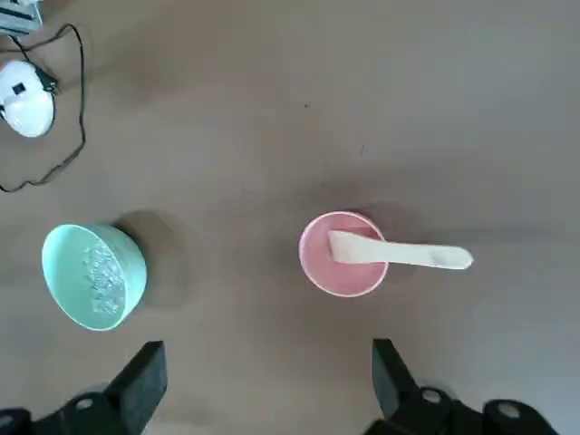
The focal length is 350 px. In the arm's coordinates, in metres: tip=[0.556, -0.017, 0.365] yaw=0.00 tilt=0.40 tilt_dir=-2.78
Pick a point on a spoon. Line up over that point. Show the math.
Spoon: at (351, 248)
Going straight down, the gripper lands at: (383, 196)
Offset right in the image ≈ -0.036 m
Offset up in the image ≈ -0.071 m
Image right, in the arm's axes = (cos(yaw), sin(yaw)) = (cos(0.00), sin(0.00)) = (1.000, 0.000)
Image up, in the arm's axes = (-sin(yaw), cos(yaw)) = (0.000, 1.000)
Move = offset right × image right + offset up × image up = -0.036 × (1.000, 0.000) + (-0.071) × (0.000, 1.000) = (-0.036, -0.071) m
Target = tip + move = (0.556, -0.017) + (-0.036, -0.071) = (0.520, -0.088) m
Distance to move = √((-0.036)² + (-0.071)²) = 0.080 m
Lined up before the move (within 0.02 m)? 0.080 ≥ 0.02, so no
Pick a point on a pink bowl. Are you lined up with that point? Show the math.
Pink bowl: at (341, 280)
Going straight down, the gripper lands at: (383, 196)
Offset right in the image ≈ -0.047 m
Offset up in the image ≈ -0.118 m
Image right, in the arm's axes = (cos(yaw), sin(yaw)) = (cos(0.00), sin(0.00)) = (1.000, 0.000)
Image up, in the arm's axes = (-sin(yaw), cos(yaw)) = (0.000, 1.000)
Move = offset right × image right + offset up × image up = -0.047 × (1.000, 0.000) + (-0.118) × (0.000, 1.000) = (-0.047, -0.118) m
Target = tip + move = (0.556, -0.017) + (-0.047, -0.118) = (0.509, -0.135) m
Distance to move = √((-0.047)² + (-0.118)²) = 0.127 m
Lined up (within 0.02 m)? 0.127 ≥ 0.02, so no
